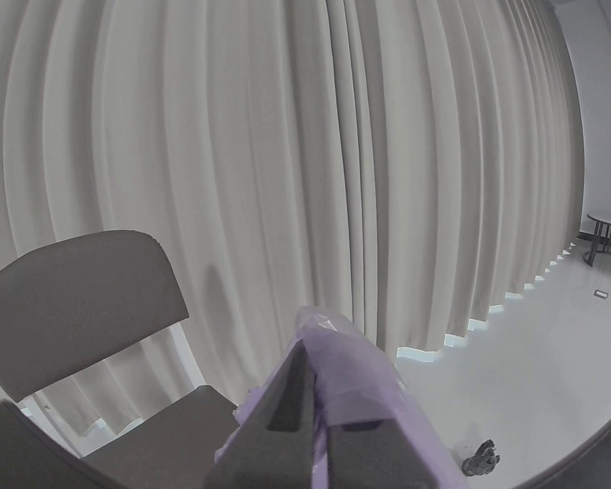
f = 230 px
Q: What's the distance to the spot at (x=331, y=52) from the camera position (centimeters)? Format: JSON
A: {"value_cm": 49.2}
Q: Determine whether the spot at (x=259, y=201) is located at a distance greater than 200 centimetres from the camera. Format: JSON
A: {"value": false}
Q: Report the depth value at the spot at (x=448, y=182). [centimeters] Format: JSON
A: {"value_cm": 73.3}
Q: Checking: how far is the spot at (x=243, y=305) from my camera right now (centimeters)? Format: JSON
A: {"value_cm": 63.0}
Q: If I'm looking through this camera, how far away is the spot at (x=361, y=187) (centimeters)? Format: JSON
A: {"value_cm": 60.8}
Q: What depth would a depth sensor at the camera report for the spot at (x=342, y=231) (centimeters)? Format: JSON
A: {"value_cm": 62.7}
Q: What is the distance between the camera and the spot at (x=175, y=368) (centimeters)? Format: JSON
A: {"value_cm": 62.1}
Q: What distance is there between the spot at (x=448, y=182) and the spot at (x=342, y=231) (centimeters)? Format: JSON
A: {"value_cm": 47.1}
